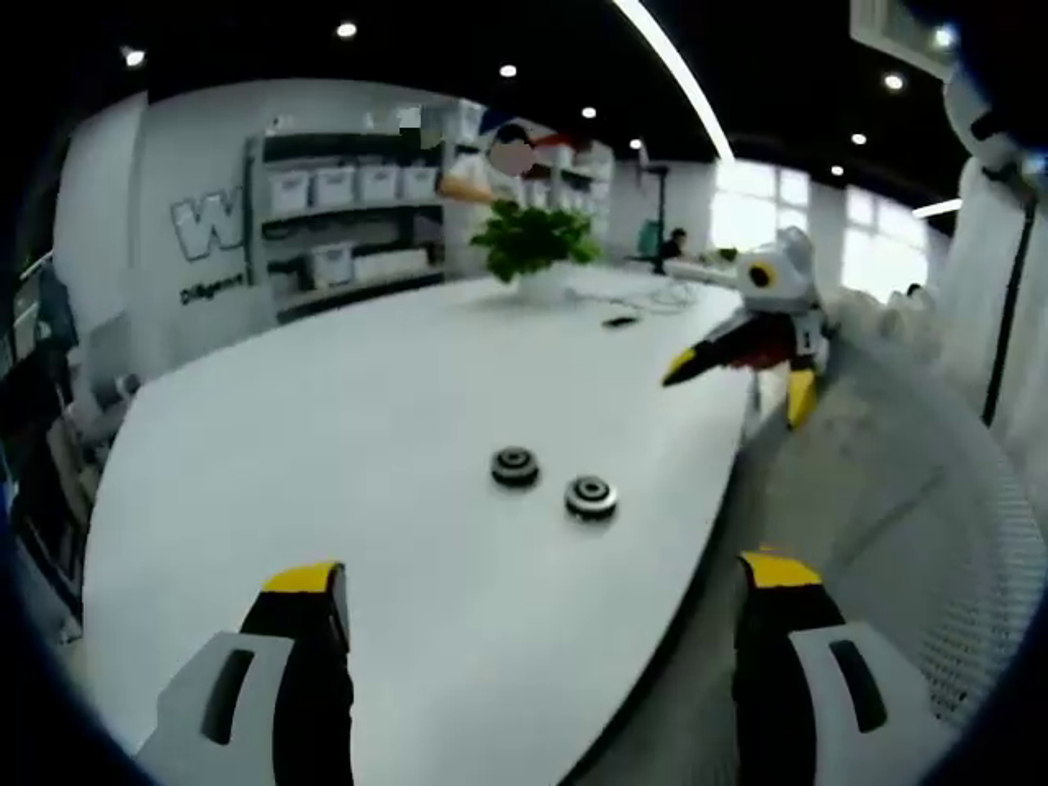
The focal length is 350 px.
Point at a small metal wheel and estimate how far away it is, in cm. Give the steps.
Pixel: (514, 465)
Endpoints: (492, 467), (537, 467)
Size in the image = 537 - 492 = 45 px
True size ≈ 4.0 cm
Distance from the camera = focal length · true size / size in the image = 350 · 4.0 / 45 = 31.1 cm
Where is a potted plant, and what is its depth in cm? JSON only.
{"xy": [529, 241], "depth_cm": 85.0}
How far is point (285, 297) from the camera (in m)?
1.976
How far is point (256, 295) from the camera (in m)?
0.907
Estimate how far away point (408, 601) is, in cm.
19.4
